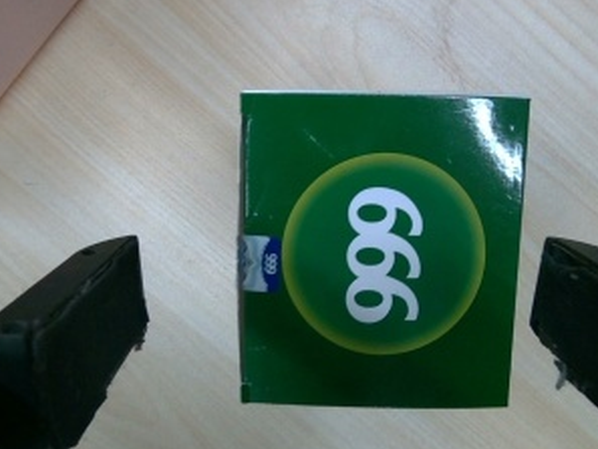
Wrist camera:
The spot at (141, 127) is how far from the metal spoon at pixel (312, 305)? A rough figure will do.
I don't see the metal spoon anywhere in the frame.

Is there a green carton in view? (yes/no)
Yes

Camera distance of the spot at (230, 196)? A rough figure will do.
~192 millimetres

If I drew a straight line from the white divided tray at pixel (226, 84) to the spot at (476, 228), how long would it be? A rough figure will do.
I can't answer that: there isn't a white divided tray in the photo.

